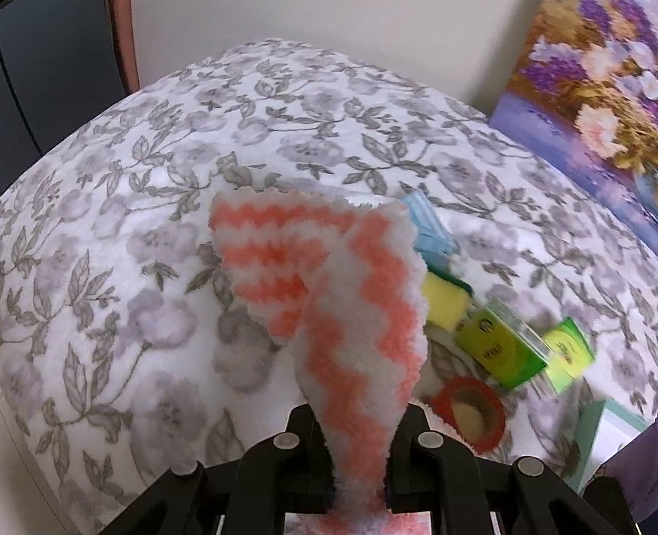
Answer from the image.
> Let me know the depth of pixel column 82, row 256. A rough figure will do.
26cm
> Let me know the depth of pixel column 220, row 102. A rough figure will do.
41cm
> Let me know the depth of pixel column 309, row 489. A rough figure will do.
6cm
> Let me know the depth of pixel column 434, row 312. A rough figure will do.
18cm
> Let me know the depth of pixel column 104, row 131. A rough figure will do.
38cm
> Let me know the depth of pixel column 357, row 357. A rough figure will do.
7cm
